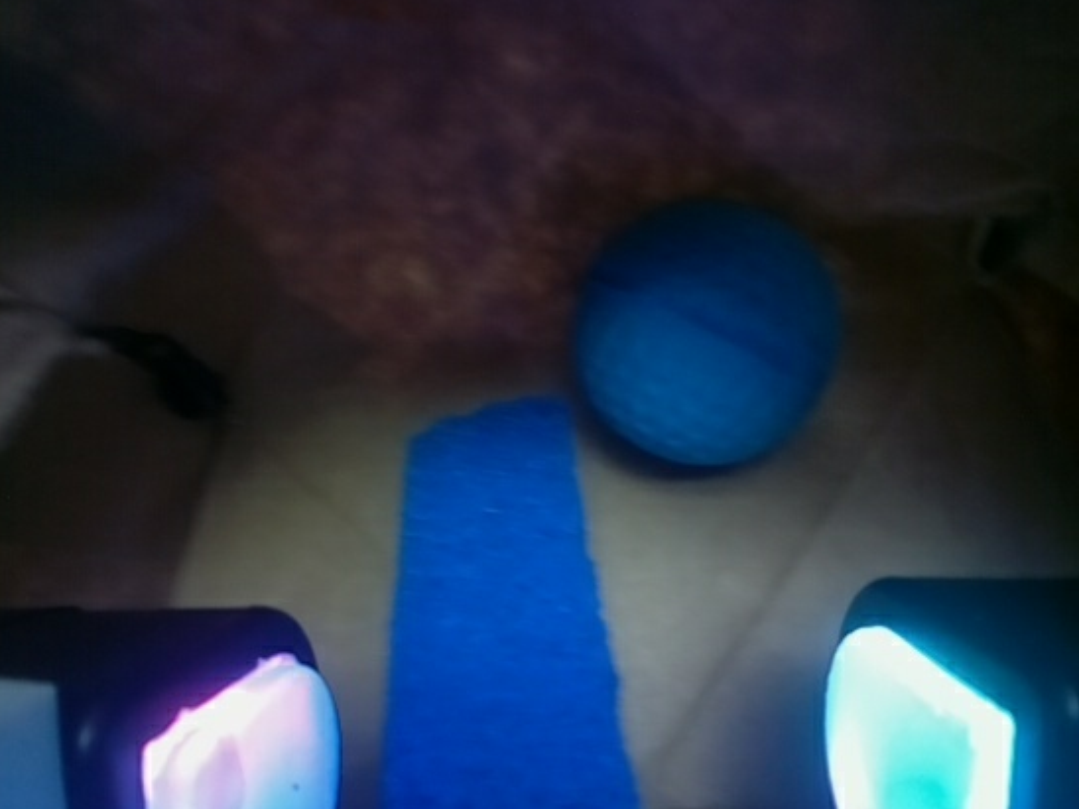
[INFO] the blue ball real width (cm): 3.8
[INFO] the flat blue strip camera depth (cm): 7.8
